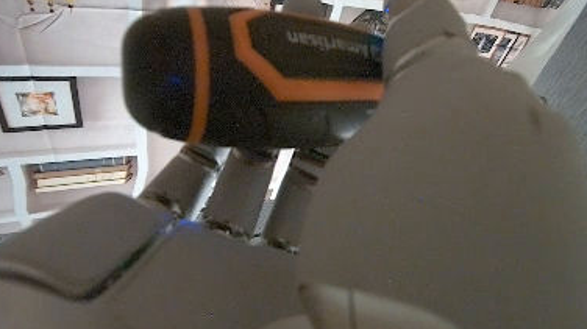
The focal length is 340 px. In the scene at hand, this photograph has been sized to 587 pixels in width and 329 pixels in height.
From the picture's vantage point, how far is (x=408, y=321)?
0.147ft

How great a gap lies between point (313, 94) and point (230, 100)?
0.025 m

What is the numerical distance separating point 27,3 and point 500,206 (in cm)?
54.6

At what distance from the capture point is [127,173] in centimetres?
65.7

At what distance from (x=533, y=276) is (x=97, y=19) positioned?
54.3cm

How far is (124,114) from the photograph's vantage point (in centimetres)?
57.0

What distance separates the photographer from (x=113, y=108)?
0.554 meters

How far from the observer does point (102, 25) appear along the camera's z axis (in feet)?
1.526

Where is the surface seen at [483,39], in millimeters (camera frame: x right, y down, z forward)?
(424, -259, 786)

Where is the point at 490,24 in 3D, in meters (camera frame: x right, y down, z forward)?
(0.430, -0.284, 0.766)

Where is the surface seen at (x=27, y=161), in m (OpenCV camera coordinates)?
(-0.440, -0.005, 0.558)

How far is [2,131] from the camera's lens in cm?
50.9

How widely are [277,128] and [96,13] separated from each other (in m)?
0.469

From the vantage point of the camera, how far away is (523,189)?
5.0 centimetres

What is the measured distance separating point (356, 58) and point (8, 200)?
72.1 centimetres

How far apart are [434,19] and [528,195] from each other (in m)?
0.059

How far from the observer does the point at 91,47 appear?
0.478 metres

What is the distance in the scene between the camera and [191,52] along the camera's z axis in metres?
0.089
